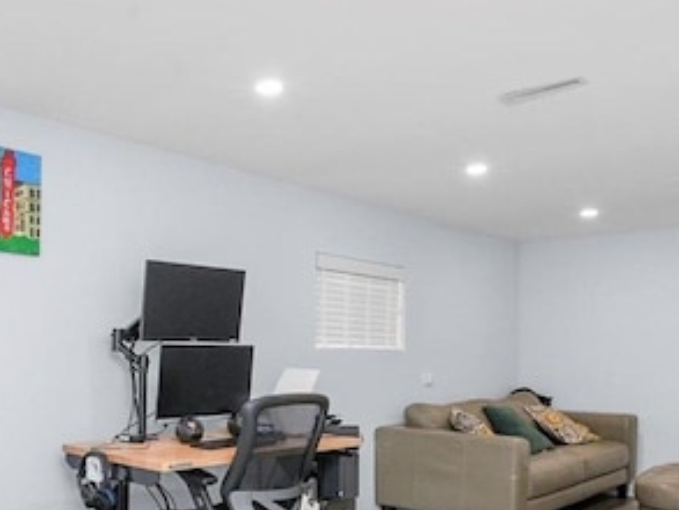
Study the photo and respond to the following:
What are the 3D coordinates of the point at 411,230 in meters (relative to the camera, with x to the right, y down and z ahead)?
(0.59, -0.18, 6.07)

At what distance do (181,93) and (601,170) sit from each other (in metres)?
2.47

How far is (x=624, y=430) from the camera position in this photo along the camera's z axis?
239 inches

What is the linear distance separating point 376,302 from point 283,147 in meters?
1.80

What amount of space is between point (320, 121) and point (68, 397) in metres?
1.84

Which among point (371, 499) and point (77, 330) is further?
point (371, 499)

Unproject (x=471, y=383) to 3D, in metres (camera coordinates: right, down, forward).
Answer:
(1.18, 1.15, 6.53)

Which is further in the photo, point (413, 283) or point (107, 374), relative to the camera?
point (413, 283)

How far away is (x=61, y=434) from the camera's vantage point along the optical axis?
384 centimetres

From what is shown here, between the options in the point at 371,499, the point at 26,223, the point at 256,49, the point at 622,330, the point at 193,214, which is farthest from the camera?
the point at 622,330

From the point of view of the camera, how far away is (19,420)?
12.1 feet

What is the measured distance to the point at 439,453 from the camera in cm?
504

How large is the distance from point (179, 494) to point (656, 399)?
13.5 feet

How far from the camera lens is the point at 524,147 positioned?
4.12 metres

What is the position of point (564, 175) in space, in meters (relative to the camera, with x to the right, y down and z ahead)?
(1.41, -0.50, 4.66)

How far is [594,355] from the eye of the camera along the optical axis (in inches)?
261

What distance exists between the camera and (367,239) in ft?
18.6

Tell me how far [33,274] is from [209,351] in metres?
0.88

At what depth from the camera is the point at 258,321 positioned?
4.81m

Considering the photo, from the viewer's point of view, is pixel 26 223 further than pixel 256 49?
Yes

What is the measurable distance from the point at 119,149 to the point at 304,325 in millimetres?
1599

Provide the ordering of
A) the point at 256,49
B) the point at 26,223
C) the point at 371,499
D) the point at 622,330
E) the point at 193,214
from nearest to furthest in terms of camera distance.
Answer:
the point at 256,49 < the point at 26,223 < the point at 193,214 < the point at 371,499 < the point at 622,330

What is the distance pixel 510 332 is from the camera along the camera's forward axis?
7112mm
